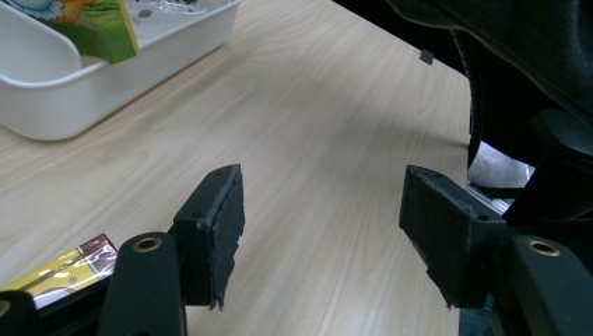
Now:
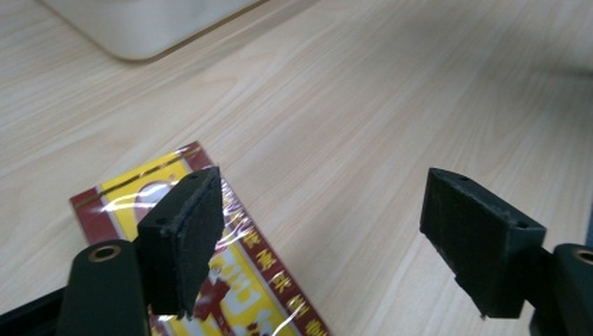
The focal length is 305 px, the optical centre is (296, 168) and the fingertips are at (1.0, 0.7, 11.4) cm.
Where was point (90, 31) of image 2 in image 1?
out of view
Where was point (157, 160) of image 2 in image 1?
[60, 258]
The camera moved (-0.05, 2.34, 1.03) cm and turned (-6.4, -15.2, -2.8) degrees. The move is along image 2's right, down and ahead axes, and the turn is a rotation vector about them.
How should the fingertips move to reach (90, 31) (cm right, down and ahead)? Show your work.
Match in image 1: out of view, so can't triangulate
Estimated depth ≈ 19.0 cm
Right of the camera ≈ -13.0 cm
Down from the camera ≈ -8.6 cm
From the fingertips = (right, down, depth) - fingertips = (-13.0, -8.6, 19.0) - (1.0, 0.7, 11.4) = (-14.0, -9.3, 7.6) cm
Between the fingers? no
